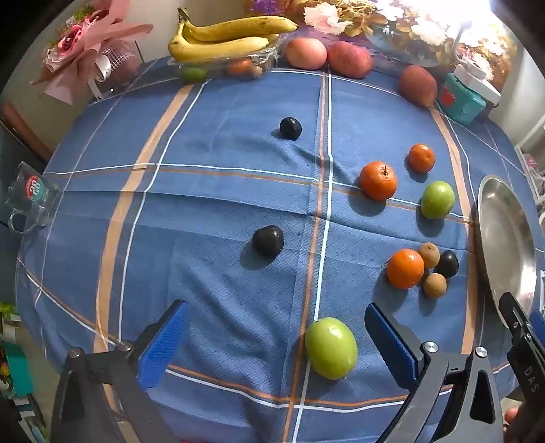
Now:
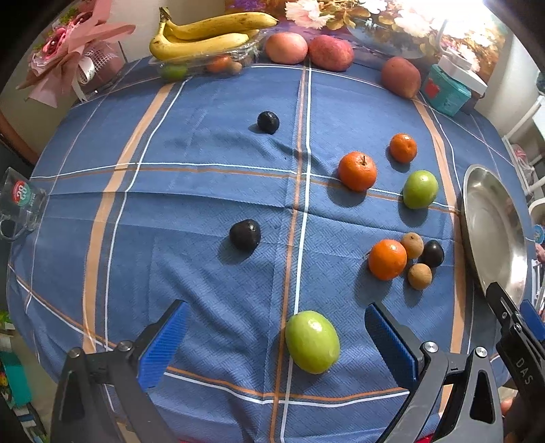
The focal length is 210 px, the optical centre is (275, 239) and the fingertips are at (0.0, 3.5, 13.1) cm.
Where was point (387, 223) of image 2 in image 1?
[405, 232]
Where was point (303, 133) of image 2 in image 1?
[325, 141]
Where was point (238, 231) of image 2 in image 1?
[262, 237]
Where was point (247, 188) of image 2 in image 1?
[270, 194]
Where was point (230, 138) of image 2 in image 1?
[252, 142]
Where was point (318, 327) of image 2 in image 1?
[339, 334]
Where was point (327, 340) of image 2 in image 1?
[347, 347]
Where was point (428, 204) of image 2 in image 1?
[445, 215]
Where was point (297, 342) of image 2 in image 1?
[316, 348]
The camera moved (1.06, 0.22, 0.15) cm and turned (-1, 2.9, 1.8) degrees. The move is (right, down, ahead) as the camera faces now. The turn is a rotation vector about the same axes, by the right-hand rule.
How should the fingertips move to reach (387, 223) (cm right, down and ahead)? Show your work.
In image 1: (405, 232)
Lens distortion: too large to triangulate
Estimated depth ≈ 19.2 cm
Right of the camera ≈ 11.4 cm
Down from the camera ≈ -1.7 cm
Offset = (right, down, depth) - fingertips = (11.4, -1.7, 19.2) - (0.0, 3.5, 13.1) = (11.4, -5.2, 6.1) cm
Between the fingers? no
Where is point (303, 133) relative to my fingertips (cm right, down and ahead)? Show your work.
In image 1: (325, 141)
Lens distortion: too large to triangulate
Estimated depth ≈ 21.9 cm
Right of the camera ≈ 3.2 cm
Down from the camera ≈ -12.3 cm
Offset = (right, down, depth) - fingertips = (3.2, -12.3, 21.9) - (0.0, 3.5, 13.1) = (3.2, -15.8, 8.8) cm
Between the fingers? no
